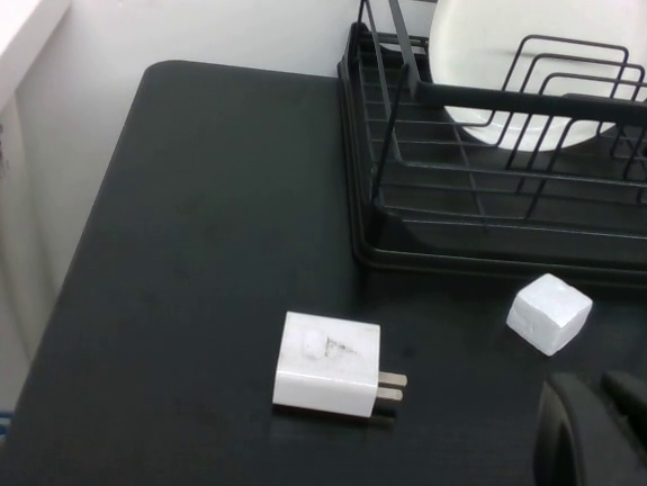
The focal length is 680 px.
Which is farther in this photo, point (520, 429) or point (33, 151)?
point (33, 151)

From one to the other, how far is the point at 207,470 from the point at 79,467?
0.060m

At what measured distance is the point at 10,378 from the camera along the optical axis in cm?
91.3

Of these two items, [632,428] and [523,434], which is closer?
[632,428]

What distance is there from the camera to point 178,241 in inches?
18.22

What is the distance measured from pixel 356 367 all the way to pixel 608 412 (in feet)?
0.867

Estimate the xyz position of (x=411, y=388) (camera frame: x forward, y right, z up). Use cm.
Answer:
(38.7, 5.0, -8.3)

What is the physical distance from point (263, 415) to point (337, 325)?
0.062m

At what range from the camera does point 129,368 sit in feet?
1.231

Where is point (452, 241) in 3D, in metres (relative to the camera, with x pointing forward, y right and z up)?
(0.463, 0.088, 0.001)

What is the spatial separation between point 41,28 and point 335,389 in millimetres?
445

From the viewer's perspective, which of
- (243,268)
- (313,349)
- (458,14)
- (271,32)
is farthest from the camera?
(271,32)

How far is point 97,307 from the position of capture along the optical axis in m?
0.408

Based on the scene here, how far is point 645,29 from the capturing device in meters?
0.545

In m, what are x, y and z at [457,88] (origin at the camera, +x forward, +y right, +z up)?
(0.375, 0.073, 0.085)

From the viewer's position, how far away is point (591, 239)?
49.9 centimetres

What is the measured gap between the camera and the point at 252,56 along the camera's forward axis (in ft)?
2.235

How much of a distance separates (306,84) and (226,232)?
0.801 ft

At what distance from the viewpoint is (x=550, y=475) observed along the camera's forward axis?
0.341ft

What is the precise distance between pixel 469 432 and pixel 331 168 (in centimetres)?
25.9

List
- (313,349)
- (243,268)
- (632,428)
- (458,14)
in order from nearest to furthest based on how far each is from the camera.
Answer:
1. (632,428)
2. (313,349)
3. (243,268)
4. (458,14)

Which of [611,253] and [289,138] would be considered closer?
[611,253]

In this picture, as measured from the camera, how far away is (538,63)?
1.841ft
